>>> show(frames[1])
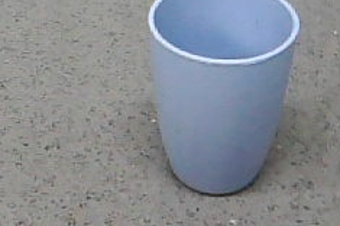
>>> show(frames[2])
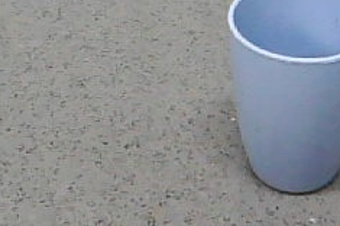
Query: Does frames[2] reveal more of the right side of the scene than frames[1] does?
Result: no
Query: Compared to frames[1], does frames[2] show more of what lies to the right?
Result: no
